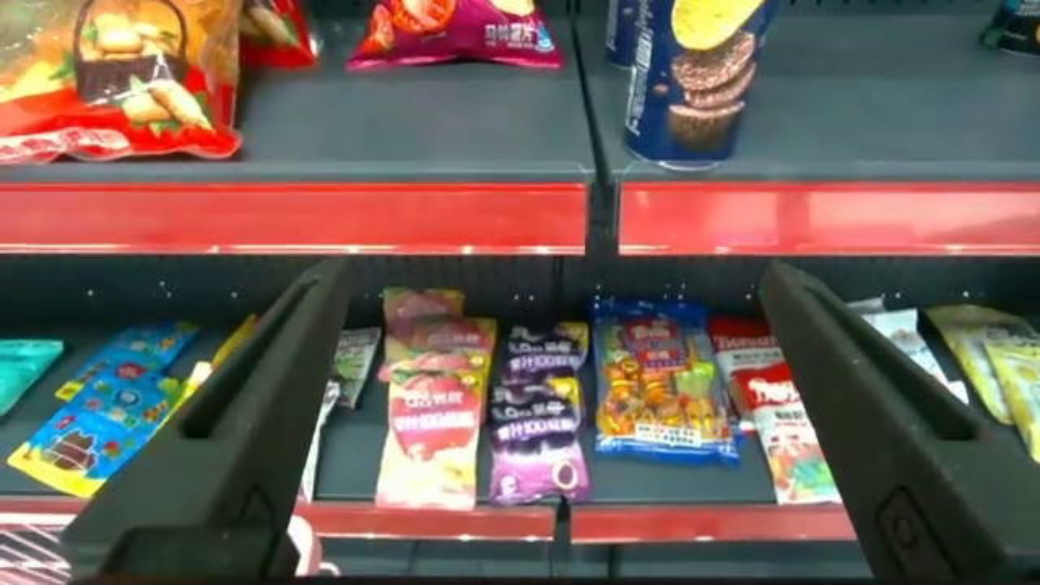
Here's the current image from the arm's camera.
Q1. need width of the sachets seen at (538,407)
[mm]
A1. about 108 mm

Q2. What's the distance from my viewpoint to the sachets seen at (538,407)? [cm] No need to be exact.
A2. about 64 cm

